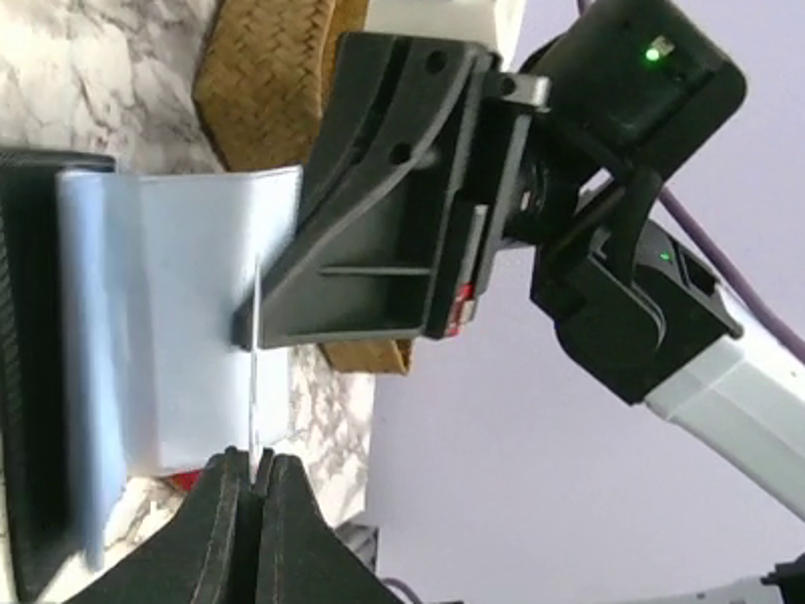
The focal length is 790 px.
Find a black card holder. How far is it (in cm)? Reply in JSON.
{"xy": [13, 179], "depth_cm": 18.5}
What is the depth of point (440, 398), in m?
0.85
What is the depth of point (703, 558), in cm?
77.1
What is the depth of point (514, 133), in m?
0.27
